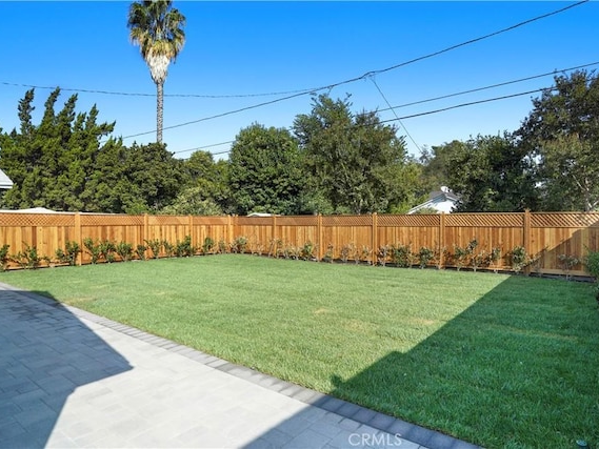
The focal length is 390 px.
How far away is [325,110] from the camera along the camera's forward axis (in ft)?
80.4

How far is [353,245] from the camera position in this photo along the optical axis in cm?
1262

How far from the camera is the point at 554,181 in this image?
15.4 m

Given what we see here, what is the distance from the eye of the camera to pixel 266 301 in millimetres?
6419

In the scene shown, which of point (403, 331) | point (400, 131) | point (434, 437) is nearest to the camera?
point (434, 437)

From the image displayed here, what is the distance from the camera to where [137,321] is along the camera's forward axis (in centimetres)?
518

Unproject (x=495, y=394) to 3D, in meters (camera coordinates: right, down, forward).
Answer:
(1.47, 1.28, 2.86)

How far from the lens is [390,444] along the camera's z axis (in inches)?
90.3

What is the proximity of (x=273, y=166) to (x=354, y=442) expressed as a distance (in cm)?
2272

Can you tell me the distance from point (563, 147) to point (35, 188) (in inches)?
1038

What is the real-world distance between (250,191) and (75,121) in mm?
11862

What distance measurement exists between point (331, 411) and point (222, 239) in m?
13.7

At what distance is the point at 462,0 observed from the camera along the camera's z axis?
30.2 feet

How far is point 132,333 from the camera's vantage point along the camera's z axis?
15.4ft

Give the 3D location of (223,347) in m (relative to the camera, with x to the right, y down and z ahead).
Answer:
(-0.79, 1.29, 4.07)

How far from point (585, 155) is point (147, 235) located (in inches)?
647

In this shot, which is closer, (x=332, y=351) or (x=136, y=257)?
(x=332, y=351)

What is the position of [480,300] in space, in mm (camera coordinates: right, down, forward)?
(3028, 1266, 6380)

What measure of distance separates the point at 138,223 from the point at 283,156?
12.6m

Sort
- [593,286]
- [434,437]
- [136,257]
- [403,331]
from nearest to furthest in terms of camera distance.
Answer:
[434,437], [403,331], [593,286], [136,257]

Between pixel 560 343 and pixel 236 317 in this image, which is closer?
pixel 560 343

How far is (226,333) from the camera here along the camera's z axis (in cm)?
456

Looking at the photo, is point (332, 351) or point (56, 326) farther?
point (56, 326)
